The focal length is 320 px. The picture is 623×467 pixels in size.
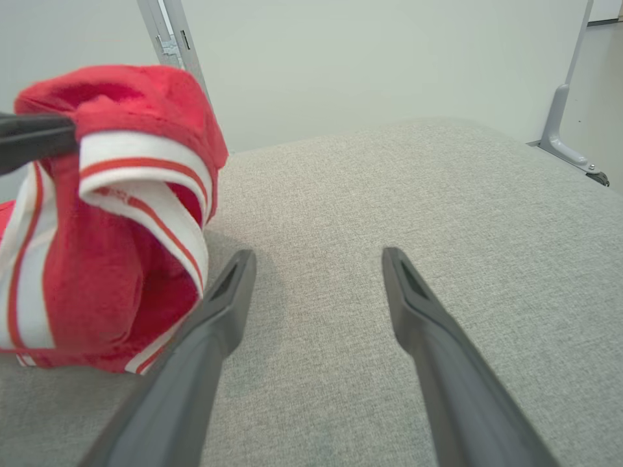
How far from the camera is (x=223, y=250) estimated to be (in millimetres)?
264

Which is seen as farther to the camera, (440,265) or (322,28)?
(322,28)

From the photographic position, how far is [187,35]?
0.567 meters

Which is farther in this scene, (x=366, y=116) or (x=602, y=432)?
(x=366, y=116)

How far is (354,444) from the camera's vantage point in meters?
0.155

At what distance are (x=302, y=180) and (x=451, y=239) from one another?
0.162m

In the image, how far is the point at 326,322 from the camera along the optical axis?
204 millimetres

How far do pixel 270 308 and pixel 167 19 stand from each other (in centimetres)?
57.0

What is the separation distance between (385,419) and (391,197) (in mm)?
192

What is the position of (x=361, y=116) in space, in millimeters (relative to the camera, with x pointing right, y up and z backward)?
(114, 266, -732)

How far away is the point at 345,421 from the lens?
16.3 centimetres

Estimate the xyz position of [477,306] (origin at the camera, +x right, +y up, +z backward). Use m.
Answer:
(0.104, -0.046, -0.203)

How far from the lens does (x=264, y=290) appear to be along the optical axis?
228 millimetres

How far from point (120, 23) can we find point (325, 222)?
1.798 ft

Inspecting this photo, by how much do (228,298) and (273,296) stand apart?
0.454ft

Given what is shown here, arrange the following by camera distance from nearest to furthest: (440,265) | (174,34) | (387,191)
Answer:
(440,265) < (387,191) < (174,34)

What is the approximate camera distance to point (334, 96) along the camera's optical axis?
69.6cm

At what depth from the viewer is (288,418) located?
16.6 centimetres

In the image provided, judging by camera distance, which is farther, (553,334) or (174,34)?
(174,34)

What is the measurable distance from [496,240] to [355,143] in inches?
8.67

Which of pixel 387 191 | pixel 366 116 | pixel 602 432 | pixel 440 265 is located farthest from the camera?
pixel 366 116

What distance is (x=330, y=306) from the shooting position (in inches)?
8.35

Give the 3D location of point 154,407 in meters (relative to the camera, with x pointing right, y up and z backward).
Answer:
(-0.030, -0.033, -0.060)
